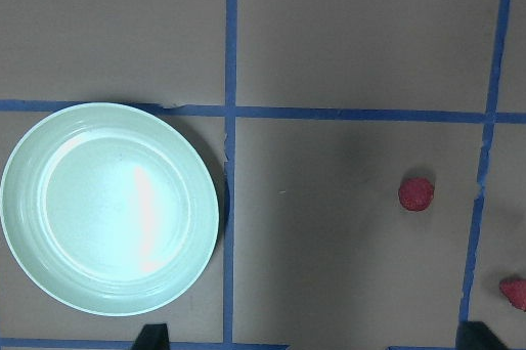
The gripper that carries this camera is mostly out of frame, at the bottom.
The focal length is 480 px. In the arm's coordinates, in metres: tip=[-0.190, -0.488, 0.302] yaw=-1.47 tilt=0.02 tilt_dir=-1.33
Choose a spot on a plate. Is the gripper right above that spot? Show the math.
Plate: pixel (111, 207)
Going straight down, the gripper lands at: (289, 198)
Gap right in the image ≈ -0.165 m
Gap up in the image ≈ -0.003 m
Image right, in the arm's axes = (cos(yaw), sin(yaw)) = (cos(-1.47), sin(-1.47)) = (0.101, -0.995)
Image up, in the arm's axes = (-sin(yaw), cos(yaw)) = (0.995, 0.101)
Move = gap right × image right + gap up × image up = -0.165 × (0.101, -0.995) + (-0.003) × (0.995, 0.101) = (-0.020, 0.164) m
Target = tip + move = (-0.190, -0.488) + (-0.020, 0.164) = (-0.210, -0.324) m
Distance to move = √((-0.020)² + 0.164²) = 0.165 m
Lined up (within 0.02 m)? 0.165 ≥ 0.02, so no
